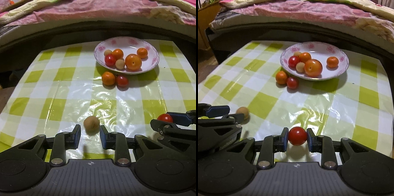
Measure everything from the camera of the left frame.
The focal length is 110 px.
Operator: please estimate depth for the small brown round fruit at (91, 124)
Robot: 0.190 m
Operator: Report the point-to-point distance between the mandarin at (108, 78) and the small brown round fruit at (91, 124).
Robot: 0.114 m
Operator: Give the depth of the red tomato at (122, 80) relative to the camera.
Robot: 0.241 m
Operator: Is the mandarin at (108, 78) farther from the camera than the checked tablecloth at (45, 90), or is it the other way around?
Robot: the checked tablecloth
Operator: What distance separates the floral plate at (153, 60) from the camera?
Robot: 0.260 m
Operator: Hey, how wide's the red tomato at (122, 80)?
Robot: 0.030 m
